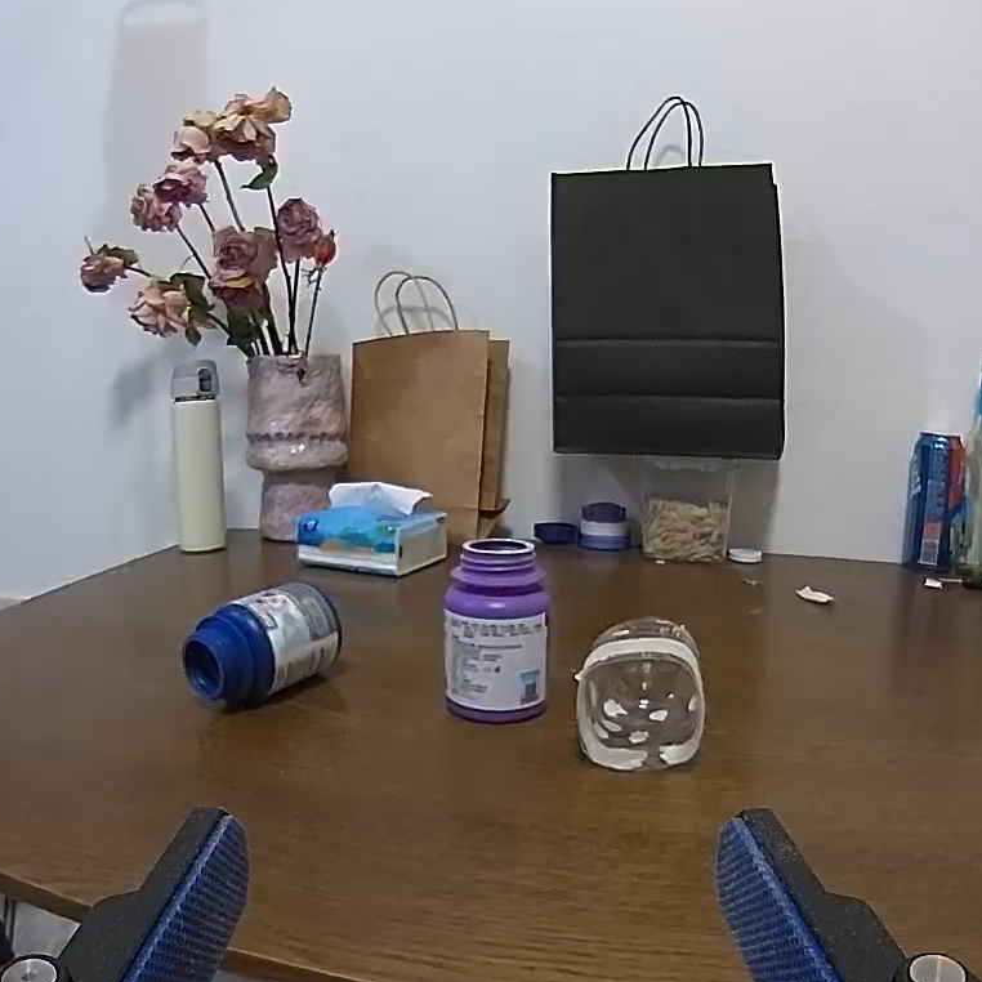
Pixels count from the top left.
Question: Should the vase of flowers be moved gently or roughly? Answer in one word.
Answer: Gently

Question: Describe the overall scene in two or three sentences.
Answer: A brown wooden table stands against a pale wall, with a purple container, a blue container and a clear container near the front. Behind them are a pale flask, a vase of dried-looking flowers, a pack of tissues, a brown paper bag, a black bag and some cans or bottles at the right edge. Two gripper fingers reach in from the bottom corners.

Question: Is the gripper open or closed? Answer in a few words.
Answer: It is open.

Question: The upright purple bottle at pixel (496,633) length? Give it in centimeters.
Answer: 10.7 centimeters

